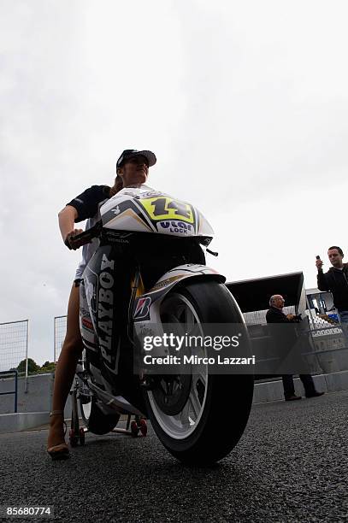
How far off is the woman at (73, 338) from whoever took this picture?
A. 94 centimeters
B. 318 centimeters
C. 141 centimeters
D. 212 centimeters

B

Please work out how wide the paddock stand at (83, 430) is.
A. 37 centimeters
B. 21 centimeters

A

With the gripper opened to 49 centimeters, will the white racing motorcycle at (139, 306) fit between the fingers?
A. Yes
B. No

B

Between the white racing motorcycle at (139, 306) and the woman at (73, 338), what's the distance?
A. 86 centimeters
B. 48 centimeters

A

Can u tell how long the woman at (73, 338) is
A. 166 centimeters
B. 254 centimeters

A

